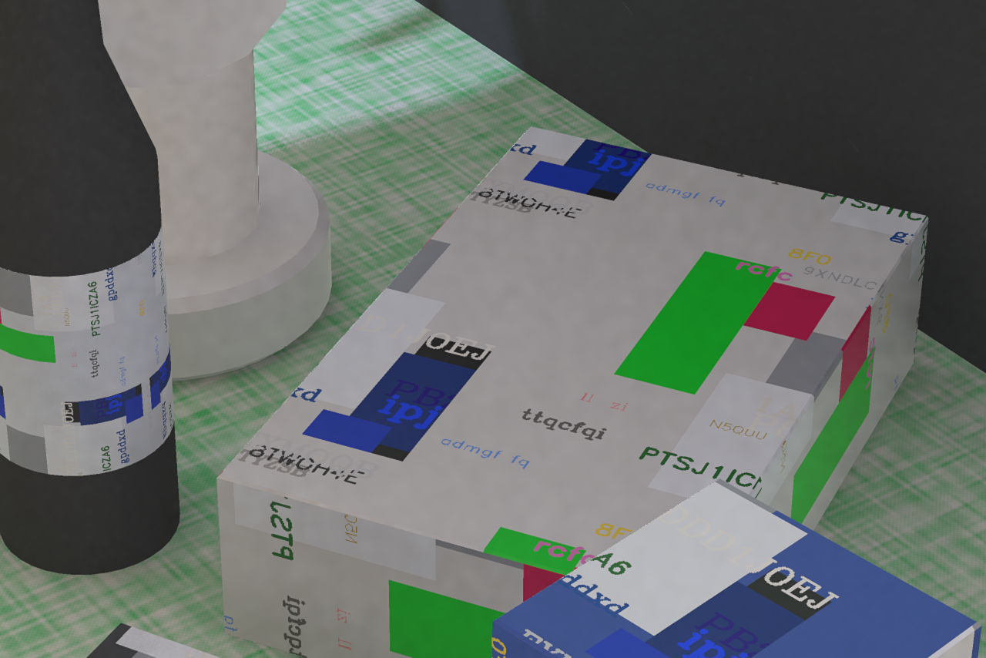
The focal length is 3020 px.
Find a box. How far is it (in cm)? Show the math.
Position in the image: (564, 394)
Edges: (314, 368), (839, 487)
Size in pixels = sqrt((839 - 314)^2 + (487 - 368)^2) = 538 px
Actual size: about 18.4 cm
Distance from the camera = focal length * actual size / size in pixels = 3020 * 18.4 / 538 = 103.3 cm
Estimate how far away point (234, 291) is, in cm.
106.5
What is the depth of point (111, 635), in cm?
90.6
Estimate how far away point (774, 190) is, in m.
1.07
